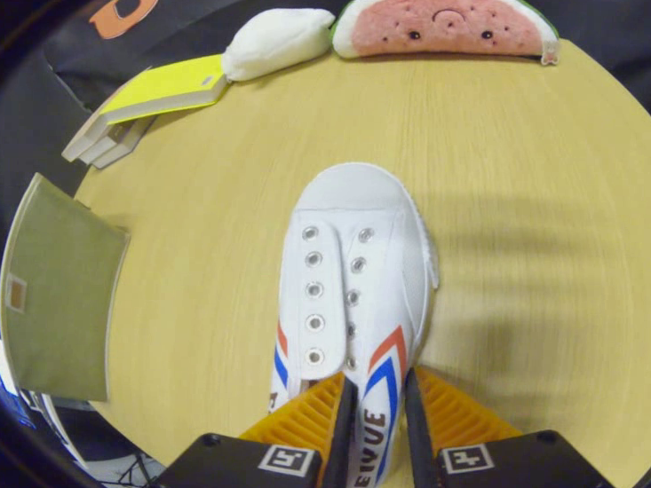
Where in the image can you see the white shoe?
(347, 286)

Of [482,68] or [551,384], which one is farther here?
[482,68]

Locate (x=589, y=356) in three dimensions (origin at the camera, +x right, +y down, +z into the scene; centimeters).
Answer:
(15.5, 7.9, 10.3)

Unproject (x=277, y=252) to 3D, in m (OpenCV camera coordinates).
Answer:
(-0.035, 0.007, 0.205)

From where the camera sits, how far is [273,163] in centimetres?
26.0

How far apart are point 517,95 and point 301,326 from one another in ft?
1.046

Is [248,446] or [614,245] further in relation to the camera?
[614,245]

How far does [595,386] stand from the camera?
9.1 cm

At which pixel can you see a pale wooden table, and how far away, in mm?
(516,197), 162 mm

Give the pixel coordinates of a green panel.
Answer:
(59,312)

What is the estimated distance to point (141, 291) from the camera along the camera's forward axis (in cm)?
24.7

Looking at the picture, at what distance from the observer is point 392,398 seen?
0.111m

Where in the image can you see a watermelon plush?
(445, 19)

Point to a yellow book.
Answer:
(161,90)

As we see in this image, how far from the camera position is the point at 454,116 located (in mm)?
219

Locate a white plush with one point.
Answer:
(276, 42)

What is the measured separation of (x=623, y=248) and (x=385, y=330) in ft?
0.606

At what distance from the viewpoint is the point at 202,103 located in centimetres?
38.1

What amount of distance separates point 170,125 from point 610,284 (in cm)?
63.4

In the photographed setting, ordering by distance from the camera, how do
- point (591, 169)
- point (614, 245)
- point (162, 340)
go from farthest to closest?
point (162, 340), point (591, 169), point (614, 245)

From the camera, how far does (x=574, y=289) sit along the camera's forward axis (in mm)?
125

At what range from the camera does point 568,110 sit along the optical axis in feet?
0.599

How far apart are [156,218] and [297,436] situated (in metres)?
0.309
